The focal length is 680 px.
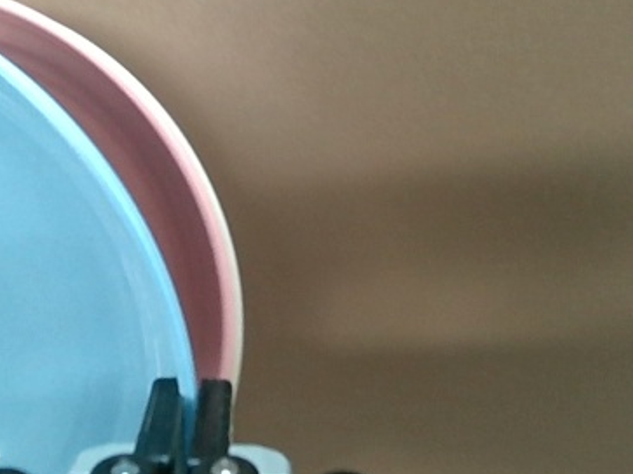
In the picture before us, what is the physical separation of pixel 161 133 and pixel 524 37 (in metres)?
0.112

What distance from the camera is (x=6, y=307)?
0.162 m

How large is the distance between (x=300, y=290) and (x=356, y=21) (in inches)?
3.46

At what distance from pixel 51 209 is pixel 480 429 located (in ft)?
0.502

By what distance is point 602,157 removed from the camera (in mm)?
211

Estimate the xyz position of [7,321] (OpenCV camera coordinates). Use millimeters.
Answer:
(-77, 21, 164)

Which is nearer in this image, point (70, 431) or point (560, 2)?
point (70, 431)

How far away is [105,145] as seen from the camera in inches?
7.35

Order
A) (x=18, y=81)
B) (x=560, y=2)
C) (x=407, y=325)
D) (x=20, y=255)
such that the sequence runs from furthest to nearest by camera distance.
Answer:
(x=407, y=325) > (x=560, y=2) > (x=20, y=255) > (x=18, y=81)

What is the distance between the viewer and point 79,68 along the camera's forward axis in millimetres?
196

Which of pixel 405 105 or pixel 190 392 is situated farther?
pixel 405 105

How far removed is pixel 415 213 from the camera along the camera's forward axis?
0.218m

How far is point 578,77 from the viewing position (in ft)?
0.679

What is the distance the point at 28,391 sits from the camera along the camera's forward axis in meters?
0.169

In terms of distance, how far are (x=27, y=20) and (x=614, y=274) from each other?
19.8 centimetres

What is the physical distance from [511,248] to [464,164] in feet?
0.098

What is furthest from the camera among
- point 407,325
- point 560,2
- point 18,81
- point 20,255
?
point 407,325

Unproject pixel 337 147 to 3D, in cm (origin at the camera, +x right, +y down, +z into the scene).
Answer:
(0.6, -2.9, 21.6)

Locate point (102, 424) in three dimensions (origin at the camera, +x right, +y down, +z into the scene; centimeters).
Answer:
(-5.4, 4.7, 16.8)

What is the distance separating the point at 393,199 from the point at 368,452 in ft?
0.279

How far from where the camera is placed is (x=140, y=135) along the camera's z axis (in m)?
0.184

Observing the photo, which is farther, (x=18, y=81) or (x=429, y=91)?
(x=429, y=91)

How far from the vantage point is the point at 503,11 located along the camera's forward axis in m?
0.205
